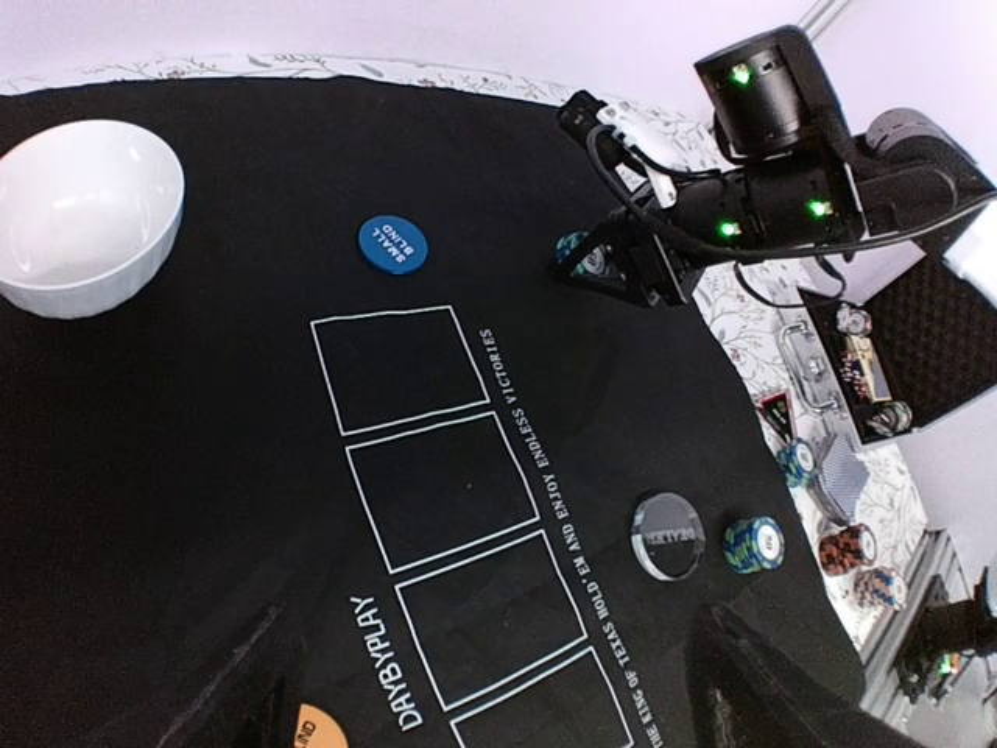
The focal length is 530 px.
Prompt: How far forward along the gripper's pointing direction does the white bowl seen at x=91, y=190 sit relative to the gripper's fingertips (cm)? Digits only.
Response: 19

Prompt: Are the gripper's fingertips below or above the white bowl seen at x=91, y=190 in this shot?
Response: Below

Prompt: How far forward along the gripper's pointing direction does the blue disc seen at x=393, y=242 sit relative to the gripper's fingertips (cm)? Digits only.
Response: 29

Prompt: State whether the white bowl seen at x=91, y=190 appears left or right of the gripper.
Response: left

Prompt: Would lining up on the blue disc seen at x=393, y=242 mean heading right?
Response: No

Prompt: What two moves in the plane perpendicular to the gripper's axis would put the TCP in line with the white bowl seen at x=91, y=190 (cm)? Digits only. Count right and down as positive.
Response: -23, -8

